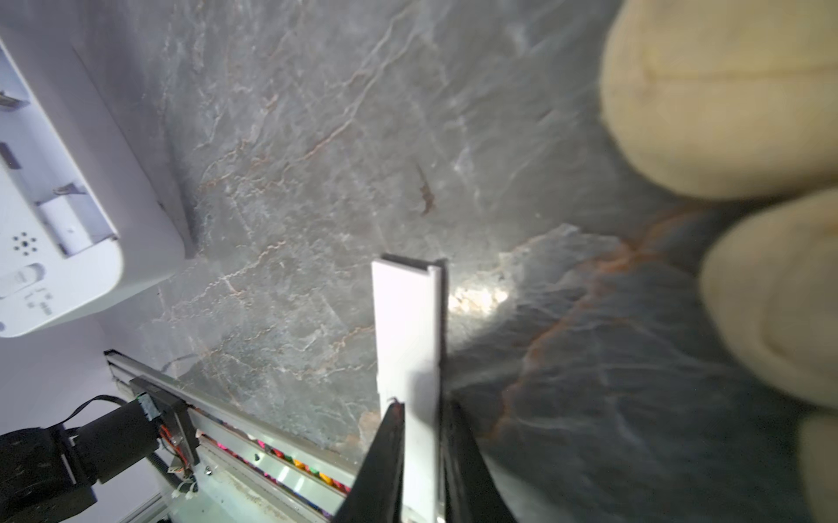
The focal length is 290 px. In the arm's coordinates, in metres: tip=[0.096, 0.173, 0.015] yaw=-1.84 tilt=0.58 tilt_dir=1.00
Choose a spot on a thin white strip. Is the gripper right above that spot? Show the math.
Thin white strip: pixel (406, 316)
Where the gripper would land: (430, 412)
Error right in the picture ≈ -0.010 m
Error up in the picture ≈ 0.032 m
Picture right, in the arm's axes = (cos(yaw), sin(yaw)) = (cos(-1.84), sin(-1.84)) = (-0.266, -0.964)
Picture up, in the arm's axes = (-sin(yaw), cos(yaw)) = (0.964, -0.266)
Move = error right * picture right + error up * picture up = -0.010 * (-0.266, -0.964) + 0.032 * (0.964, -0.266) = (0.034, 0.001) m
Goal = tip + move = (0.096, 0.173) + (0.034, 0.001) = (0.130, 0.174) m
Length of the move = sqrt(0.034^2 + 0.001^2) = 0.034 m
Lined up (within 0.02 m)? 0.034 >= 0.02, so no
